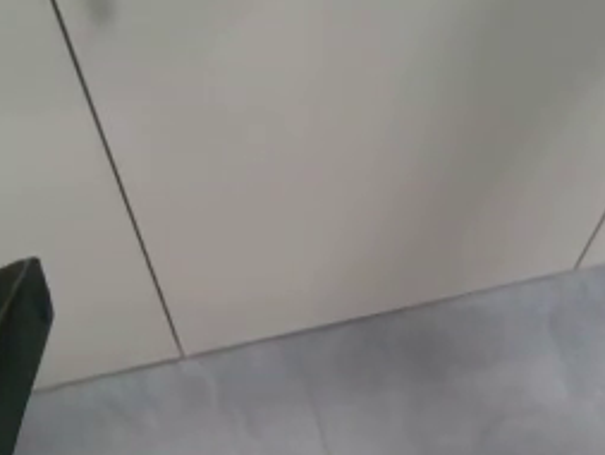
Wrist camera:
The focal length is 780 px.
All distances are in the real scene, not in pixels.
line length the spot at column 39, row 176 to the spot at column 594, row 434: 0.635 m
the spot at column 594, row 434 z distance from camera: 0.822 m
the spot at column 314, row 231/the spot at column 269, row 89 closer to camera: The spot at column 269, row 89
